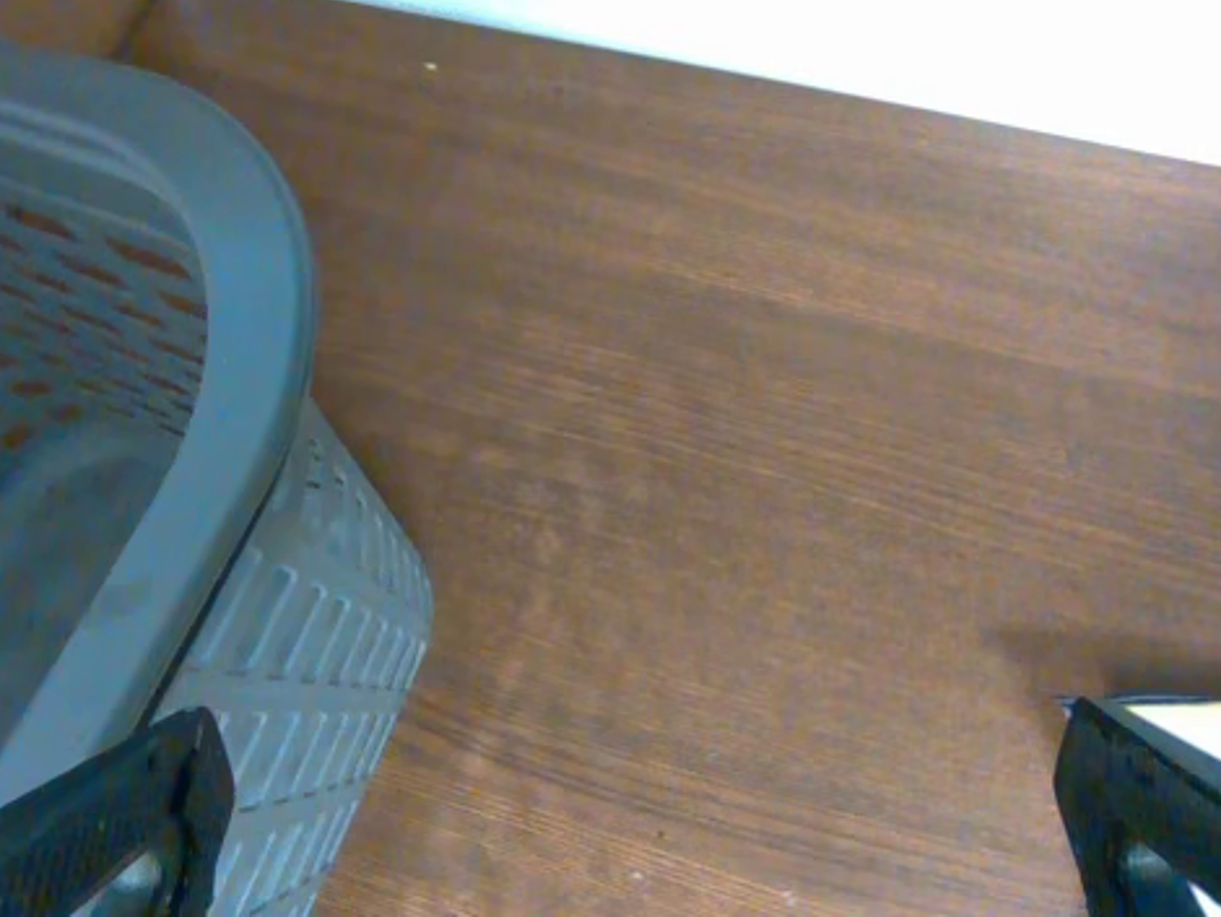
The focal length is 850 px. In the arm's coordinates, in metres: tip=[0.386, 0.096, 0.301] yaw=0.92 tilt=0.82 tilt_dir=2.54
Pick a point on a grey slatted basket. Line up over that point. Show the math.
Grey slatted basket: at (50, 476)
Spot straight below the gripper: (685, 769)
Error right in the picture ≈ -0.312 m
Error up in the picture ≈ 0.132 m
Picture right, in the arm's axes = (cos(yaw), sin(yaw)) = (cos(0.92), sin(0.92)) = (0.606, 0.796)
Picture up, in the arm's axes = (-sin(yaw), cos(yaw)) = (-0.796, 0.606)
Move = error right × picture right + error up × picture up = -0.312 × (0.606, 0.796) + 0.132 × (-0.796, 0.606) = (-0.294, -0.168) m
New position = tip + move = (0.386, 0.096) + (-0.294, -0.168) = (0.092, -0.072) m
Length of the move = √((-0.294)² + (-0.168)²) = 0.339 m
Lined up to begin with (within 0.02 m)? 0.339 ≥ 0.02, so no
